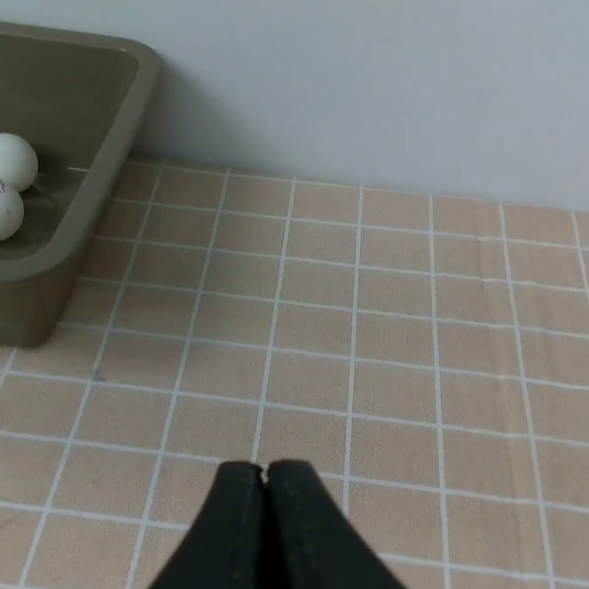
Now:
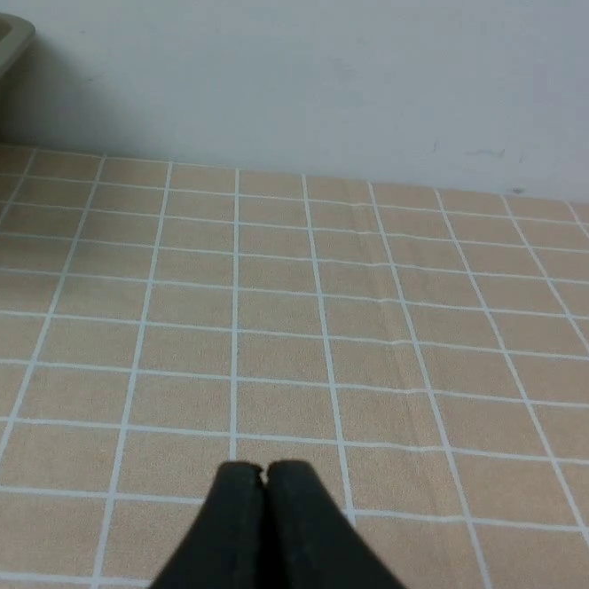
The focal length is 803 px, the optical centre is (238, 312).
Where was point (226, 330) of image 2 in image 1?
[341, 414]
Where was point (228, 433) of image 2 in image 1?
hidden
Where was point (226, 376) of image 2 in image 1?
[339, 474]
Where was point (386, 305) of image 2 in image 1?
[504, 383]
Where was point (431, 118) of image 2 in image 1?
[575, 145]
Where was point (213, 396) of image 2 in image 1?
hidden
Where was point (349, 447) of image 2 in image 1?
[454, 571]
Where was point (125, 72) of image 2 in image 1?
[251, 94]
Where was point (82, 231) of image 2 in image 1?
[205, 281]
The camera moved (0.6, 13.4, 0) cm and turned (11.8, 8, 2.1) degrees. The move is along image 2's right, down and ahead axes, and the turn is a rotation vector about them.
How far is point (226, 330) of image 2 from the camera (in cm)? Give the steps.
In image 1: (341, 414)
Lens distortion: small
Corrected for the turn = (341, 414) rotated by (-11.8, -8, -2.1) degrees = (237, 586)
Disparity in y = 586 - 330 = 256 px
Pixels from centre = 586 - 312 = 274 px
Depth = (focal length × move down - pixels from centre × move ahead) / disparity = (803 × 13.4 - 274 × 0) / 256 = (10760.2 - 0) / 256 = 10760.2 / 256 = 42.0 cm
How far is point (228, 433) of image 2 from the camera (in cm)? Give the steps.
In image 1: hidden, so can't triangulate
Estimated depth ≈ 35.5 cm
